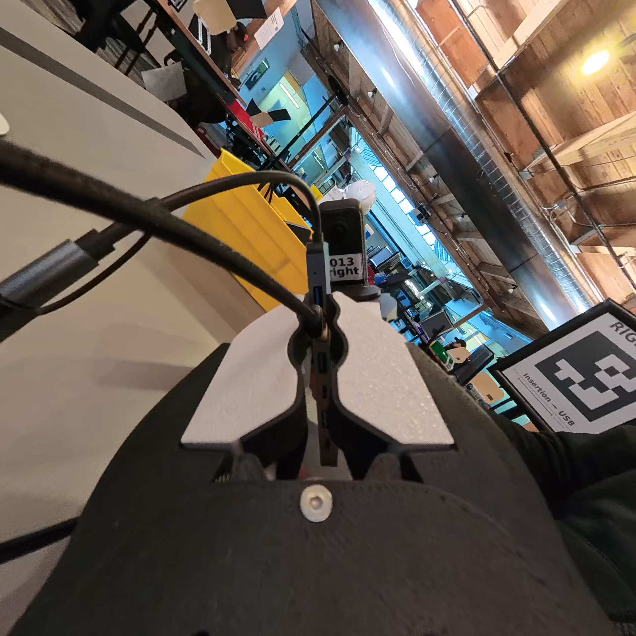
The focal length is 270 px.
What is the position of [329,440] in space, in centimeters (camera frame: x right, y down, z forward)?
(0.6, 6.4, 13.8)

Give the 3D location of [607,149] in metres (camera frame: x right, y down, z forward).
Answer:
(2.657, -1.548, 2.448)

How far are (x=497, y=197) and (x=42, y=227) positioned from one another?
4906mm

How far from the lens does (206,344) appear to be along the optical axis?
0.24 meters

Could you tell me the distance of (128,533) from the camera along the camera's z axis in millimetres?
48

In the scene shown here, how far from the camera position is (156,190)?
0.35m

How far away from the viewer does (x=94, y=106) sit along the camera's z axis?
1.184 feet

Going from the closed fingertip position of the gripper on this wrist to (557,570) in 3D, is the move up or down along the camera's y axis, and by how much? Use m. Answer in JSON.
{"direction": "down", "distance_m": 0.052}

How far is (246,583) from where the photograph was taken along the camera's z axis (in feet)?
0.13

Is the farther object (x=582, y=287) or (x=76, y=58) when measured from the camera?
(x=582, y=287)

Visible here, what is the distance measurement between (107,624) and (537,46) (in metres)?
4.51

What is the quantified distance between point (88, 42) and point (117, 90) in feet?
7.10

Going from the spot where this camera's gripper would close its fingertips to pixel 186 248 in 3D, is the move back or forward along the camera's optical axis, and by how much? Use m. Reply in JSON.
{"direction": "back", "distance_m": 0.088}

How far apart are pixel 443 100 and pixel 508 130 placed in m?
1.04

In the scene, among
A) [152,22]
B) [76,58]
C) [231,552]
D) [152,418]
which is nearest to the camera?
[231,552]

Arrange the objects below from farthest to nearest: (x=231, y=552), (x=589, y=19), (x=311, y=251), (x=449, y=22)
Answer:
(x=449, y=22), (x=589, y=19), (x=311, y=251), (x=231, y=552)

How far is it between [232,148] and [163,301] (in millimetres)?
4245

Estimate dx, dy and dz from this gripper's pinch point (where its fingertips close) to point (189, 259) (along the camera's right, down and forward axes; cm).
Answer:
(-14.6, -5.6, 16.0)

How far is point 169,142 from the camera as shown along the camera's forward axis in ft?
1.68

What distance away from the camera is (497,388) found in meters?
3.00

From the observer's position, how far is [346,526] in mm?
46

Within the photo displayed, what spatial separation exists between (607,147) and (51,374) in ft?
12.95

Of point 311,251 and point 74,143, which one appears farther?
point 74,143

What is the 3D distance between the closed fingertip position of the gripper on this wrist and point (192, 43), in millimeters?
2686

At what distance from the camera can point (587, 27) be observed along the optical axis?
2.31 meters

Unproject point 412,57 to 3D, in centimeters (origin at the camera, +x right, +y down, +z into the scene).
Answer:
(111.8, -308.6, 316.5)

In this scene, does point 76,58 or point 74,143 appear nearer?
point 74,143
